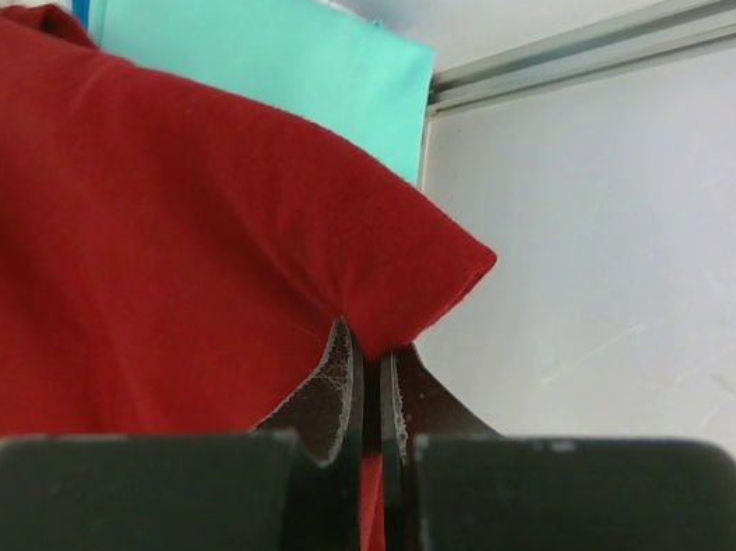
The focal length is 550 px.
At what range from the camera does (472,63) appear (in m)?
0.452

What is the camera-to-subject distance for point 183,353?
17.2cm

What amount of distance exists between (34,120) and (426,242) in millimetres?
145

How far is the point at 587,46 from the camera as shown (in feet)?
1.254

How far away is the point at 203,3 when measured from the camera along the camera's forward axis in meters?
0.281

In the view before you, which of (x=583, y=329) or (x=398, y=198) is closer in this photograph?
(x=398, y=198)

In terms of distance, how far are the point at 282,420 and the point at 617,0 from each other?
0.373 m

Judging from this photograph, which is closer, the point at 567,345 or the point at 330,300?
the point at 330,300

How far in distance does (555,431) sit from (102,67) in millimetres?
353

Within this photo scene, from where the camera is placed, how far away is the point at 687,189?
340 millimetres

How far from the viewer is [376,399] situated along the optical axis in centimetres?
9.2

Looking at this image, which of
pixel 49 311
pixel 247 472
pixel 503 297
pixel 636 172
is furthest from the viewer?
pixel 503 297

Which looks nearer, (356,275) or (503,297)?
(356,275)

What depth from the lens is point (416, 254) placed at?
0.403 feet

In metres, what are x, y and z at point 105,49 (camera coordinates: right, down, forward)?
(-0.122, -0.105, 0.251)

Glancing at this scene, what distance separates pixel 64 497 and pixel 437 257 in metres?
0.096

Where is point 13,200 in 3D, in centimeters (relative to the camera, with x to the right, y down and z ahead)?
(-12.8, -2.7, 19.8)

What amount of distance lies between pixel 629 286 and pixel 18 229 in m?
0.344

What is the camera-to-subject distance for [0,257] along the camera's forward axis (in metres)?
0.205

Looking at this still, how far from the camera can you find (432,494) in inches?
1.29

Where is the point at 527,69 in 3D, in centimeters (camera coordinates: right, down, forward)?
(12.5, -16.2, 41.8)

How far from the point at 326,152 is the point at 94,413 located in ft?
0.450

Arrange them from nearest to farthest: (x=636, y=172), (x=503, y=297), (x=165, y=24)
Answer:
1. (x=165, y=24)
2. (x=636, y=172)
3. (x=503, y=297)
